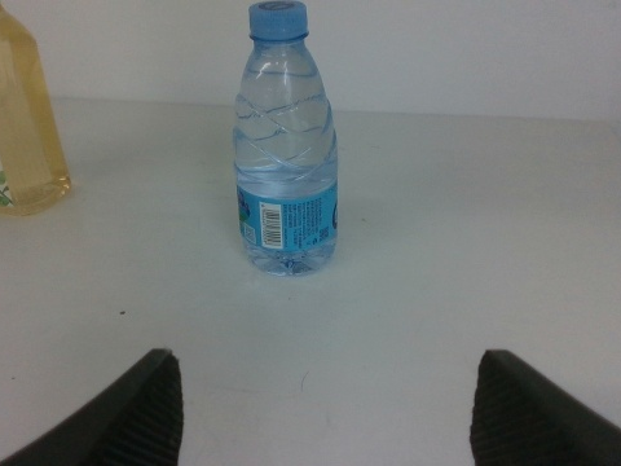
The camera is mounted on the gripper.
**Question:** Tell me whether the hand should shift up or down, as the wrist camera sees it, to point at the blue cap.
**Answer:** up

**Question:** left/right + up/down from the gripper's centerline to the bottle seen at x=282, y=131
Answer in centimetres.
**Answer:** 1.6 cm left, 1.0 cm up

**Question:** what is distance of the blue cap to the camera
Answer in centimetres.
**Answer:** 31.0 cm

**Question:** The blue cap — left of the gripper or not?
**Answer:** yes

